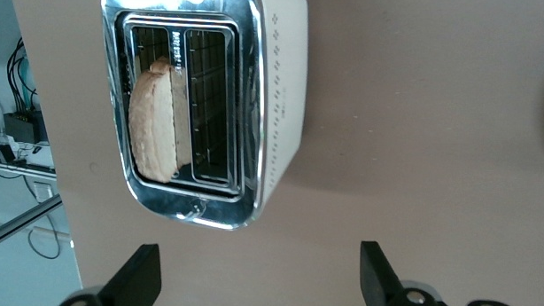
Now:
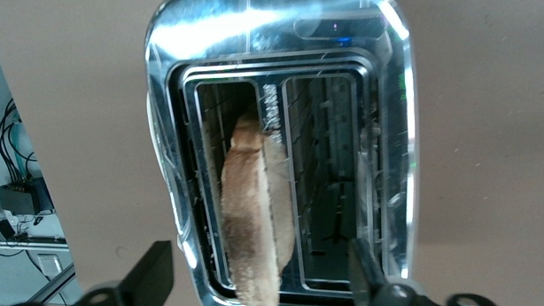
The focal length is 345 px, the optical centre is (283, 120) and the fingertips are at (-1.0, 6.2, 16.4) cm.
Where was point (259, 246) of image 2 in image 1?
[149, 131]
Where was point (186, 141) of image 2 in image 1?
[125, 65]
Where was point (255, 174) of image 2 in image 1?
[153, 85]
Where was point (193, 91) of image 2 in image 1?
[129, 30]
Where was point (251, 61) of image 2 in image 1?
[165, 15]
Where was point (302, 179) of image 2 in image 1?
[204, 106]
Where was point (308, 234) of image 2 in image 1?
[206, 147]
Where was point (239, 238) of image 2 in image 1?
[137, 122]
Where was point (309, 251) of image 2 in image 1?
[208, 160]
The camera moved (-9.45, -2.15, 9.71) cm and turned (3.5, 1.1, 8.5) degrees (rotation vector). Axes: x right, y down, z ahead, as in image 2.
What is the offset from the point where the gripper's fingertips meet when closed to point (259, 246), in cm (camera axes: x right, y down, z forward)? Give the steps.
Same point in image 1: (149, 131)
Lens distortion: small
Without the rotation = (149, 131) rotated by (-3.5, -1.1, -8.5) degrees = (145, 173)
Shift in x = 145 - 259 = -114 px
Pixels from centre = 145 - 283 = -138 px
Depth = (focal length × move right - pixels from centre × move ahead) / shift = (345 × (-9.45) - (-138) × 9.71) / (-114) = (-3260.25 - (-1339.98)) / (-114) = -1920.27 / (-114) = 16.8 cm
Right of the camera = (x - centre x) × depth / focal length = (259 - 283) × 16.8 / 345 = -1.2 cm
Down from the camera = (y - centre y) × depth / focal length = (246 - 120) × 16.8 / 345 = 6.1 cm
Offset = (right, down, depth) - fingertips = (-1.2, 6.1, 16.8) - (-1.0, 6.2, 16.4) = (-0.2, -0.1, 0.4) cm
Between the fingers? yes
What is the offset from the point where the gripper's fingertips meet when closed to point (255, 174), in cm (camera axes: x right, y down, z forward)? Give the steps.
Same point in image 1: (153, 85)
Lens distortion: small
Without the rotation = (153, 85) rotated by (-3.5, -1.1, -8.5) degrees = (144, 126)
Shift in x = 144 - 255 = -111 px
Pixels from centre = 144 - 283 = -139 px
Depth = (focal length × move right - pixels from centre × move ahead) / shift = (345 × (-9.45) - (-139) × 9.71) / (-111) = (-3260.25 - (-1349.69)) / (-111) = -1910.56 / (-111) = 17.2 cm
Right of the camera = (x - centre x) × depth / focal length = (255 - 283) × 17.2 / 345 = -1.4 cm
Down from the camera = (y - centre y) × depth / focal length = (174 - 120) × 17.2 / 345 = 2.7 cm
Offset = (right, down, depth) - fingertips = (-1.4, 2.7, 17.2) - (-1.0, 6.2, 16.4) = (-0.4, -3.5, 0.8) cm
Between the fingers? no
